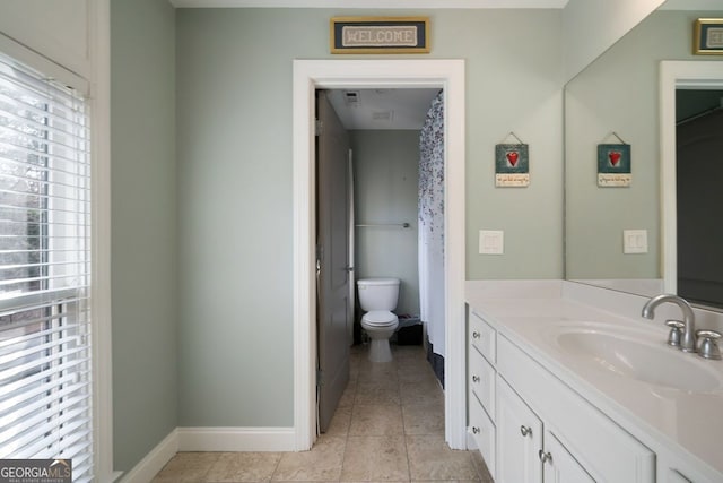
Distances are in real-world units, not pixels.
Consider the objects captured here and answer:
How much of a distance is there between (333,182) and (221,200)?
0.74 metres

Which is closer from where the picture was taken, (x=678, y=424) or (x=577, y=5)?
(x=678, y=424)

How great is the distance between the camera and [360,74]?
1668 millimetres

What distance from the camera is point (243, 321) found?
1709 millimetres

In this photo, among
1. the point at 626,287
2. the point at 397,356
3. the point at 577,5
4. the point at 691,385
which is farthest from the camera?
the point at 397,356

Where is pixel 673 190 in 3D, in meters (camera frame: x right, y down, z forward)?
(1.14, -0.19, 1.09)

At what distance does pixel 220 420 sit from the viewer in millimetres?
1706

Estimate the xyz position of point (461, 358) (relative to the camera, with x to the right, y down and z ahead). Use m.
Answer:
(0.56, 0.65, 1.67)

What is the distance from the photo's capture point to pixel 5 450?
92cm

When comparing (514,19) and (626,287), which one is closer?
(626,287)

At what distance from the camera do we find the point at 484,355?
4.63 ft

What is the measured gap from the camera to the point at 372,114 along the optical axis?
3.05 m

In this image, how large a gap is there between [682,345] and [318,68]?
6.32 ft

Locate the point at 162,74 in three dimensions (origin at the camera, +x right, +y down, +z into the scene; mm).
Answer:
(-1051, -881, 1578)

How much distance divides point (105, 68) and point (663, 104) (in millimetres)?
2218

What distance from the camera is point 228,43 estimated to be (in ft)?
5.53

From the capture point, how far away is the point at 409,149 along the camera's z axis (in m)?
3.50

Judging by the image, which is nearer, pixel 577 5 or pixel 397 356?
pixel 577 5

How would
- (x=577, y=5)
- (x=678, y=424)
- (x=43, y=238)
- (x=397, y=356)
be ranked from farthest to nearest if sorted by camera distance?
(x=397, y=356), (x=577, y=5), (x=43, y=238), (x=678, y=424)

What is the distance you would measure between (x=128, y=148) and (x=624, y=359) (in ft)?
7.17

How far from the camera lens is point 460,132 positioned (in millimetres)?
1663

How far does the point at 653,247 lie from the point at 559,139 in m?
0.77

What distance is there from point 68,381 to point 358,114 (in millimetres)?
2859
